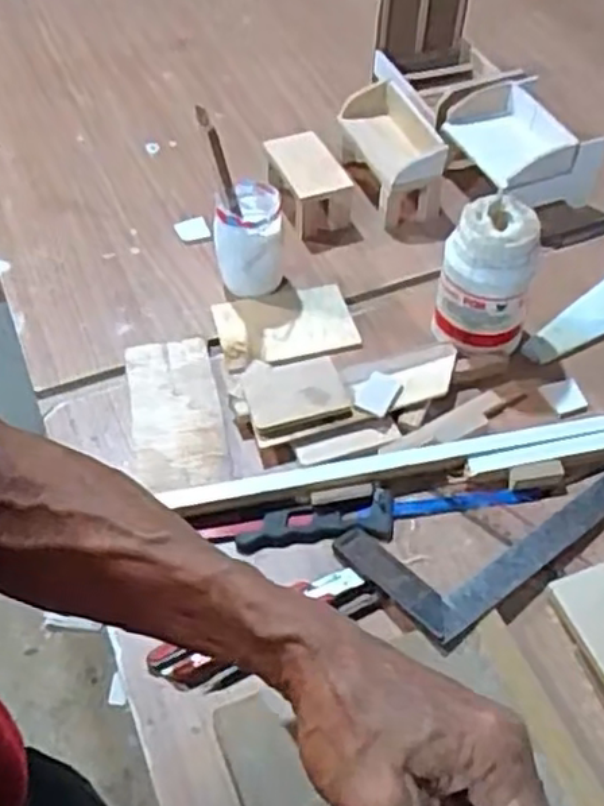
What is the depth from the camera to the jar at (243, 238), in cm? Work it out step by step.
Edges: (247, 179), (248, 298)
Physical size across the line of sight ≈ 11.0 cm
Apparent size = √((248 - 247)² + (298 - 179)²) = 119 px
Focal length ≈ 860 px
Distance from the camera = focal length × physical size / apparent size = 860 × 11.0 / 119 = 79.5 cm
